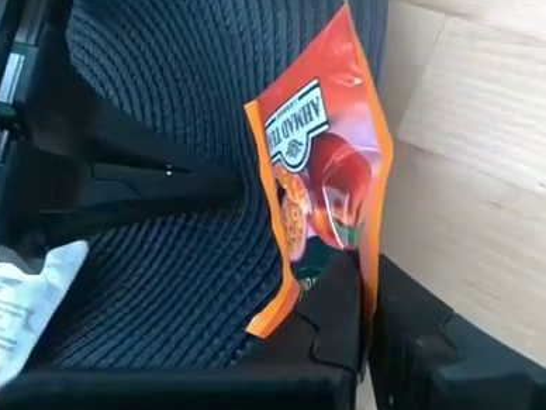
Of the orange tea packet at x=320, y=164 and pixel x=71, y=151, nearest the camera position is the orange tea packet at x=320, y=164.
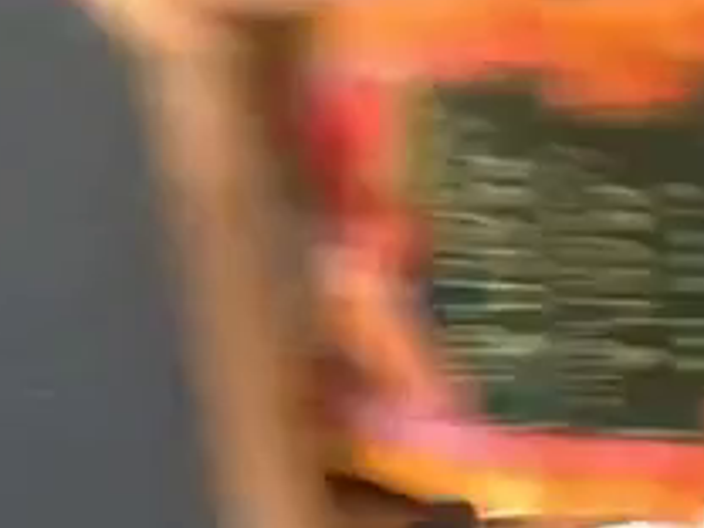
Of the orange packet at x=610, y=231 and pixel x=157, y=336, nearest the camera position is the orange packet at x=610, y=231.
